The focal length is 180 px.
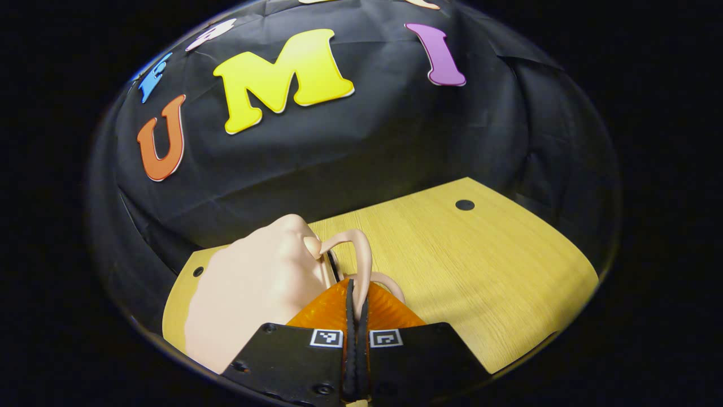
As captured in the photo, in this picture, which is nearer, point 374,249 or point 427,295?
point 427,295

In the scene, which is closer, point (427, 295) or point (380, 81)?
point (427, 295)

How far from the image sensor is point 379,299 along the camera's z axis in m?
0.107

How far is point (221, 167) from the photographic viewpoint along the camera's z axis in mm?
348

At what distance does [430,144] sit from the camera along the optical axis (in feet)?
1.386

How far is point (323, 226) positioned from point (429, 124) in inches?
16.22

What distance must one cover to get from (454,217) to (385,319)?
1.192 ft

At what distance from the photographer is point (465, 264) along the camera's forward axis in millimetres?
270

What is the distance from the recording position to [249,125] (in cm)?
31.7

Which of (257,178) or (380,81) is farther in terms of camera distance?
(257,178)

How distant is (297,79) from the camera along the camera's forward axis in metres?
0.288

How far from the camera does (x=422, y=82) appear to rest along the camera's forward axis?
0.327 metres

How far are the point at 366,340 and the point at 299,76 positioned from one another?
1.570 feet

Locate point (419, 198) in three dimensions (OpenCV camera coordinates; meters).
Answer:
(0.164, -0.022, 0.476)

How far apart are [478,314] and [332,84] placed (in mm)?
559

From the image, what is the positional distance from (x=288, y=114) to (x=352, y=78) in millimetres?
170

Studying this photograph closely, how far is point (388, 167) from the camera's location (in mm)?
439

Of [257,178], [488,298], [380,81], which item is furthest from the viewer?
[257,178]

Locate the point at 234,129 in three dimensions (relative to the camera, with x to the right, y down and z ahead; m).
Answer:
(-0.301, -0.207, 0.310)

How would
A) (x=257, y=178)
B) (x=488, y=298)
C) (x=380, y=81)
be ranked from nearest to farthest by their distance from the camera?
1. (x=488, y=298)
2. (x=380, y=81)
3. (x=257, y=178)

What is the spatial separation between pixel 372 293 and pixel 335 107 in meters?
0.392

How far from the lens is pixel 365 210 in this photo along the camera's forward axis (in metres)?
0.486

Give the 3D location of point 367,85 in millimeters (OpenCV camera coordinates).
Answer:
(17, -306, 317)
